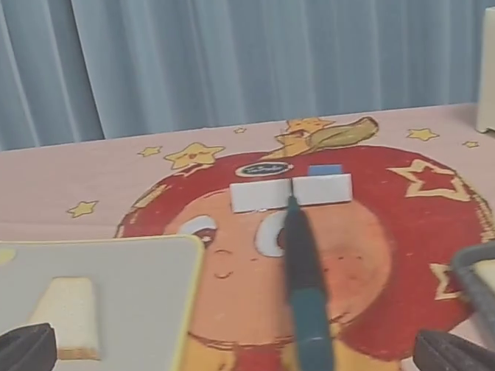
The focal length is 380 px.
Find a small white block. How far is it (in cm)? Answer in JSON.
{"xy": [328, 187], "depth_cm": 36.2}
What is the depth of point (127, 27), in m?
1.060
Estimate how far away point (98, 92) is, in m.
1.097
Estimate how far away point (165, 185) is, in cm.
45.2
